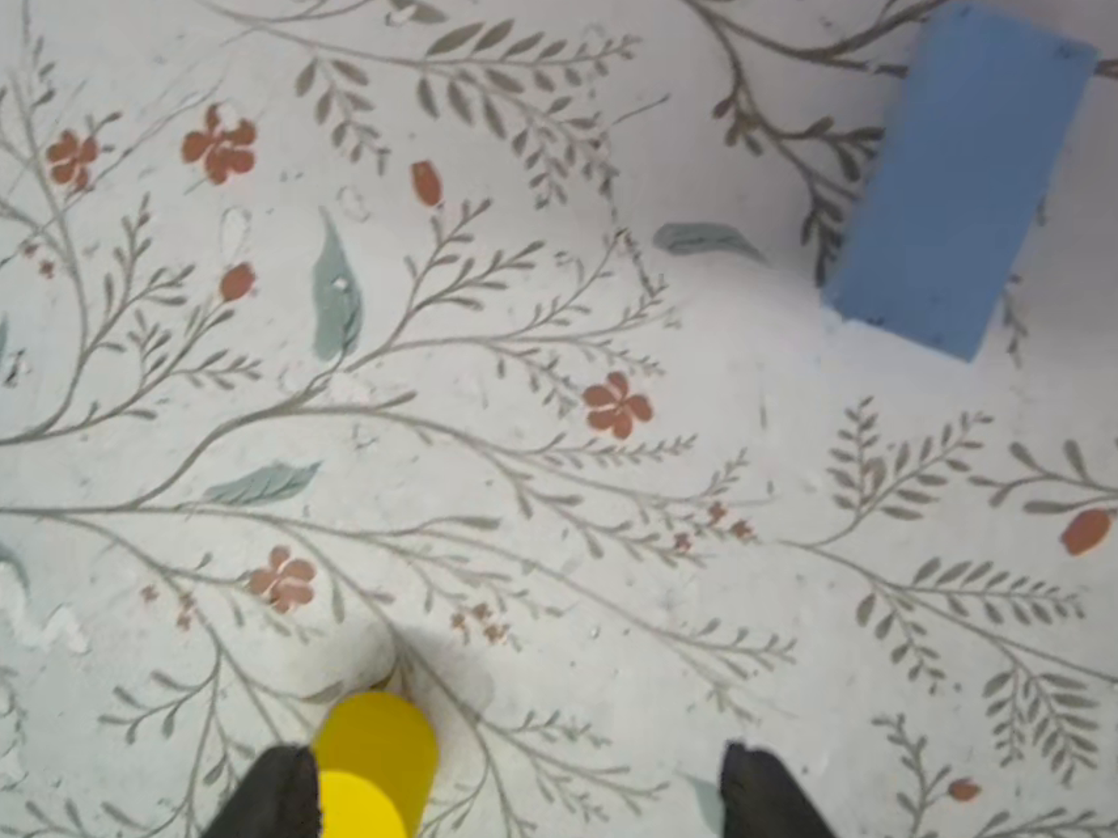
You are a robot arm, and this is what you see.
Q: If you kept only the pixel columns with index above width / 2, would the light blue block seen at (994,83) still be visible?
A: Yes.
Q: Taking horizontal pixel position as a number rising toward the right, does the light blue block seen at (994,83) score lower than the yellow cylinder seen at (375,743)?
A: No.
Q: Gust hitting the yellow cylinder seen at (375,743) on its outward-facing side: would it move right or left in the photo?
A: Right.
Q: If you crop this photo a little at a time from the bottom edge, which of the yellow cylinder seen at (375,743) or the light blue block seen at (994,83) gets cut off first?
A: The yellow cylinder.
